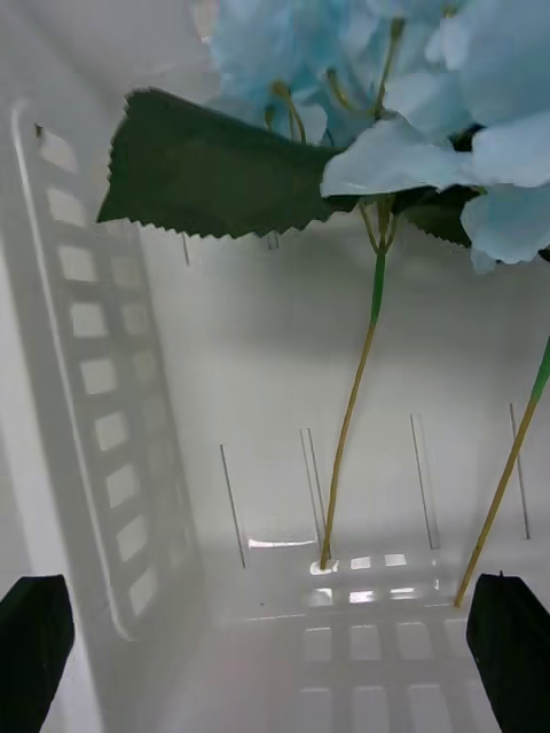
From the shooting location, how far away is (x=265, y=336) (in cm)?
24.9

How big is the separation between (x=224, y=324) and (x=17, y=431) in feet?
0.395

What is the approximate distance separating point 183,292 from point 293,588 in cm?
18.1

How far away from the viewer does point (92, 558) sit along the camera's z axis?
0.580 feet

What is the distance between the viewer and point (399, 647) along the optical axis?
0.226 metres

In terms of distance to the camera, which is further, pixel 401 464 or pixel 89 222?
pixel 401 464

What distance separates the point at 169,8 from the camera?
0.200m

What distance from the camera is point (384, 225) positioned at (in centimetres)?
22.9

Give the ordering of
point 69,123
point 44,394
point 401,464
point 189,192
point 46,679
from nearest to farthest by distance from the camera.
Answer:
1. point 46,679
2. point 189,192
3. point 44,394
4. point 69,123
5. point 401,464

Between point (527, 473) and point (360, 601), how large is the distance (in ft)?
0.379

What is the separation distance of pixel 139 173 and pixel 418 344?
16.0 centimetres

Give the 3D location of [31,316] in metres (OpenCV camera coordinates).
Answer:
(-0.090, -0.019, 0.167)

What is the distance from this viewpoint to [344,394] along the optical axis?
246 mm

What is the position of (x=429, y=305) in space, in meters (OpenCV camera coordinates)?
(0.082, -0.032, 0.236)

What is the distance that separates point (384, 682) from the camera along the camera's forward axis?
0.209 metres

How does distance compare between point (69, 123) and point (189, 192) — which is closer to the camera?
point (189, 192)

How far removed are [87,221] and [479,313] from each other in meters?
0.199

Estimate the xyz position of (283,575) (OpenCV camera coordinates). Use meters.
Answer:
(0.006, 0.121, 0.258)

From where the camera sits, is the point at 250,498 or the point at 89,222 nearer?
the point at 89,222

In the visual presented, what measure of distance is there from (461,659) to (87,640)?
0.170 m

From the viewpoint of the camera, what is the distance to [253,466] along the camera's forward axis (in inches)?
10.09

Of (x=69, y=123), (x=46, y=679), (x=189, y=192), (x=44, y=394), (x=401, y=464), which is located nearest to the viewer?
(x=46, y=679)

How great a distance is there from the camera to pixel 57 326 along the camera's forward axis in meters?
0.179
